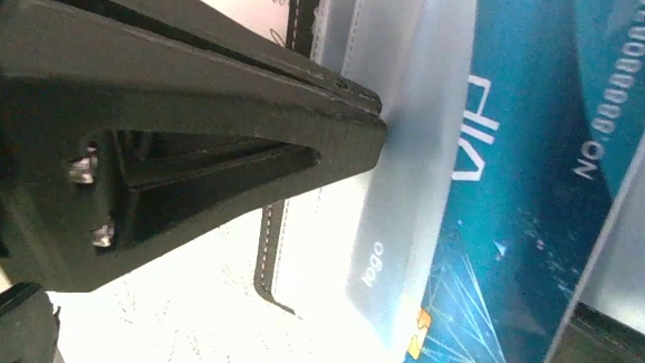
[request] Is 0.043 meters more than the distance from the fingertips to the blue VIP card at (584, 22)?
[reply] no
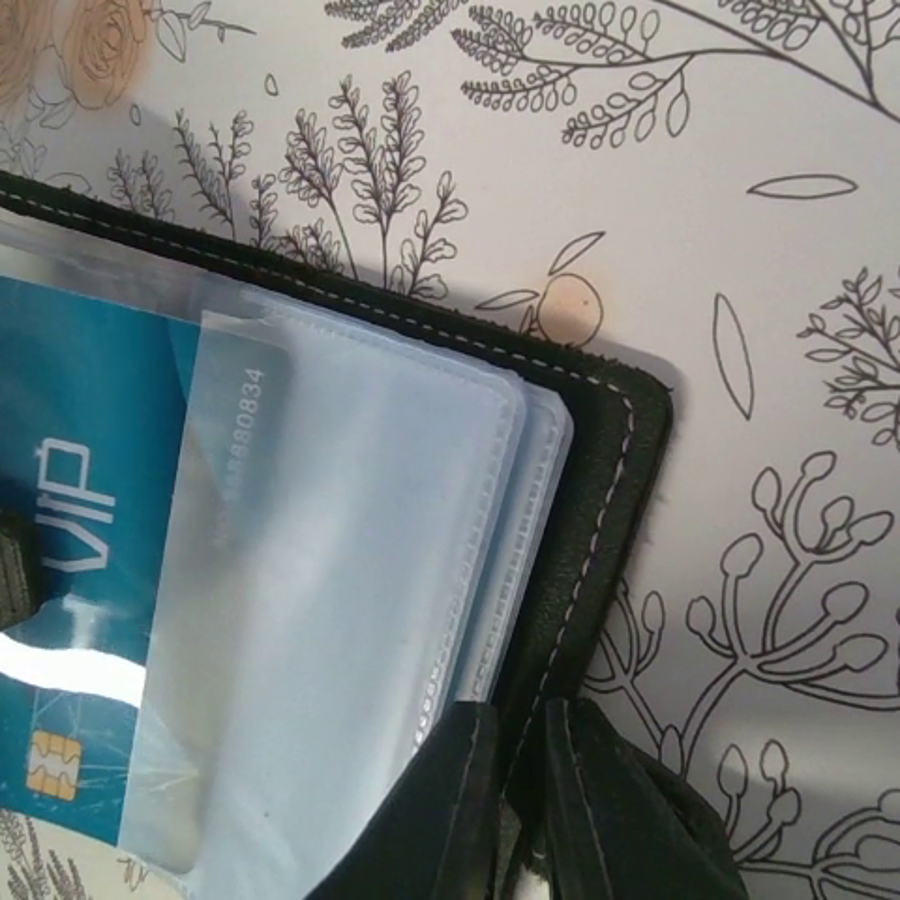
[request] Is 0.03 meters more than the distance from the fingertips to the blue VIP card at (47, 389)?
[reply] no
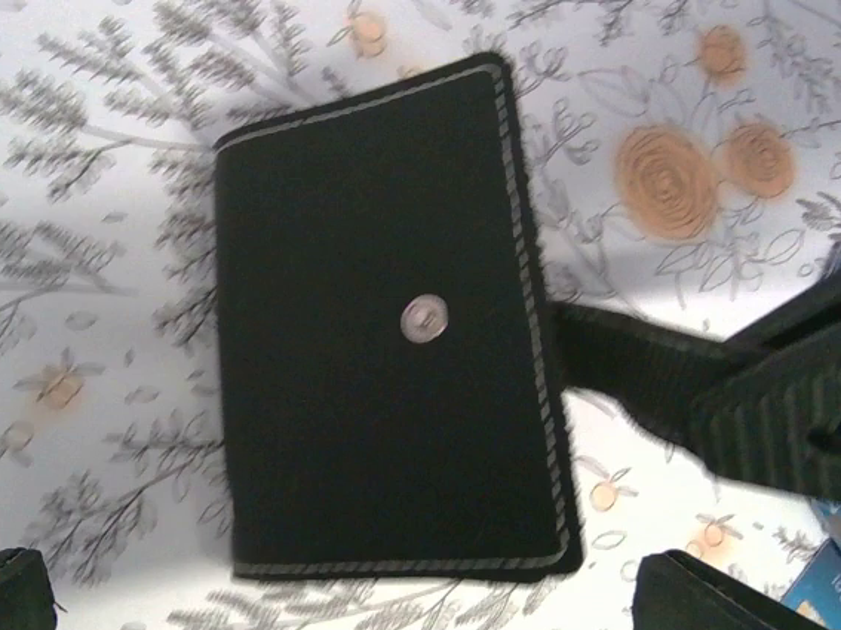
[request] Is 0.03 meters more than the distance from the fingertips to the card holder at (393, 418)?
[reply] no
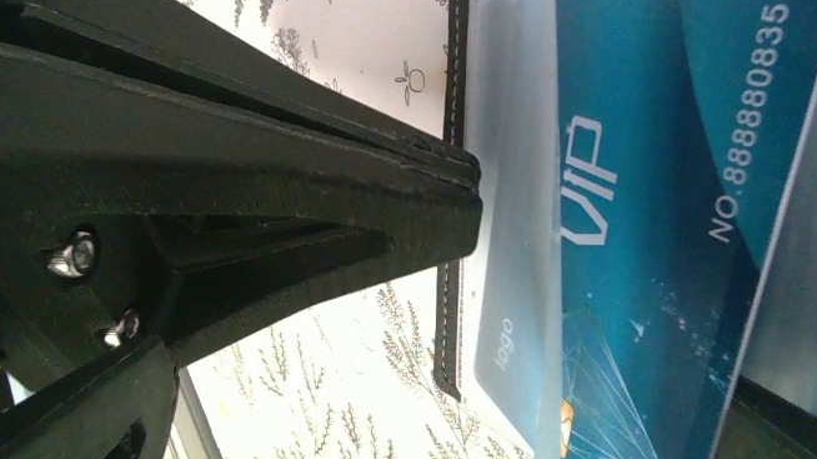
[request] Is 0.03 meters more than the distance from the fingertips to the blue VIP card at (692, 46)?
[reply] no
